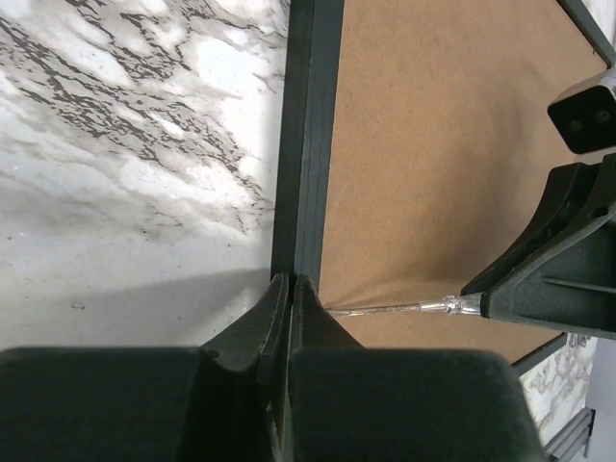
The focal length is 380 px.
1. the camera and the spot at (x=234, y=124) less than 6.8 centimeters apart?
No
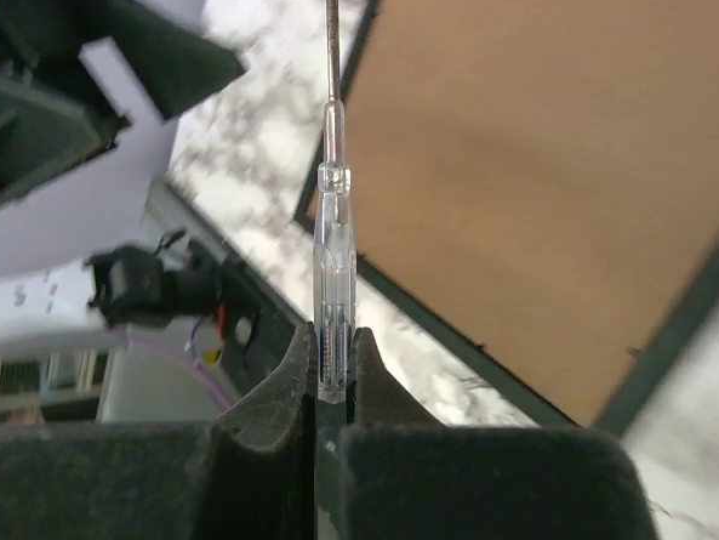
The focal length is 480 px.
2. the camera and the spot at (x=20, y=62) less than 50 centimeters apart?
Yes
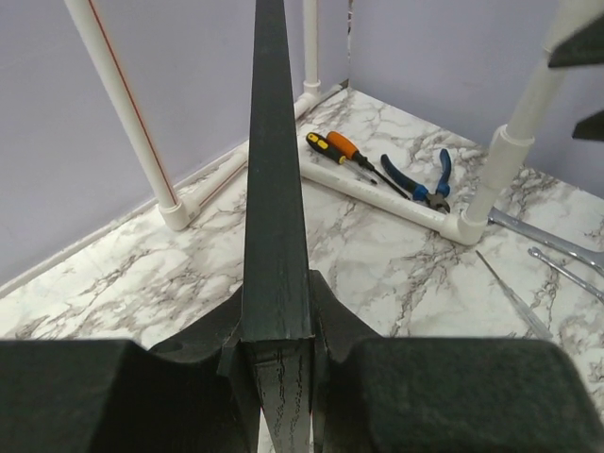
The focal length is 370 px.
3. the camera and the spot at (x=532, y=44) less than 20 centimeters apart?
No
